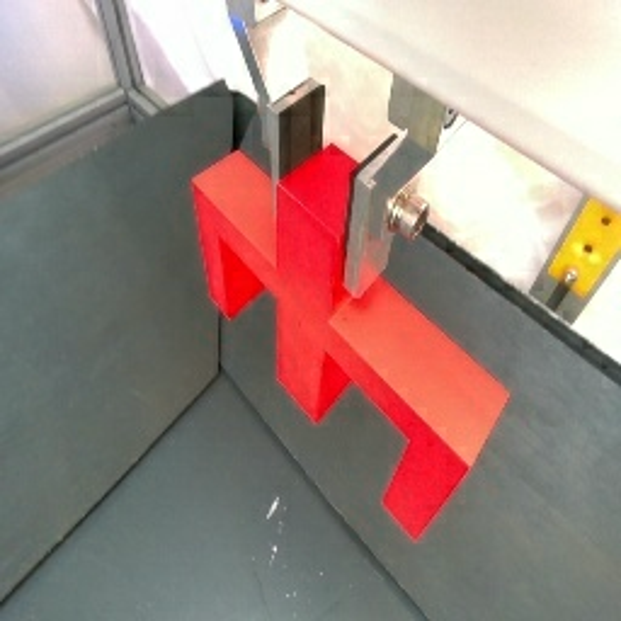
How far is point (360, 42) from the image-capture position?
8.3cm

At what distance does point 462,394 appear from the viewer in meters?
0.144

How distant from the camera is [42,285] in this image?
0.323 meters

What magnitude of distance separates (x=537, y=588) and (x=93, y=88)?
34.96 inches

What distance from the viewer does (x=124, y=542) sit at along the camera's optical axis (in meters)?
0.340

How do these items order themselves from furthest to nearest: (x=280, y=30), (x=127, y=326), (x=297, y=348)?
(x=127, y=326), (x=297, y=348), (x=280, y=30)

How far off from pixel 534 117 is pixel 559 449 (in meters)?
0.276

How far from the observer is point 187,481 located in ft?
1.208

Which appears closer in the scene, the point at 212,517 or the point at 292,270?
the point at 292,270

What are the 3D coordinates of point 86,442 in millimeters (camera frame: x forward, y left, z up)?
(343, 198, -89)

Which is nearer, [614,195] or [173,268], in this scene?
[614,195]

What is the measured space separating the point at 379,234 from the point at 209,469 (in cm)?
30.8

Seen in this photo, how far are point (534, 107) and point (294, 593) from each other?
0.338 metres

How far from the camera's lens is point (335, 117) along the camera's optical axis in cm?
52.1

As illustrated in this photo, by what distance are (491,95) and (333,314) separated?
0.097 meters

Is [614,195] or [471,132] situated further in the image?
[471,132]

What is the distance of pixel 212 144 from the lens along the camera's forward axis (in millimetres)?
412

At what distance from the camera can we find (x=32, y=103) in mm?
670

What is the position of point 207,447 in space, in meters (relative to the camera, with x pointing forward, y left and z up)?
(0.386, 0.097, -0.103)

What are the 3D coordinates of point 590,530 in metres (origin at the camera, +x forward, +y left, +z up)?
(0.265, -0.202, -0.114)

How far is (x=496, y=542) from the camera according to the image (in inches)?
11.49

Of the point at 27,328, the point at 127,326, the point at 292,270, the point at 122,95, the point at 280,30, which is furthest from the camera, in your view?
the point at 122,95
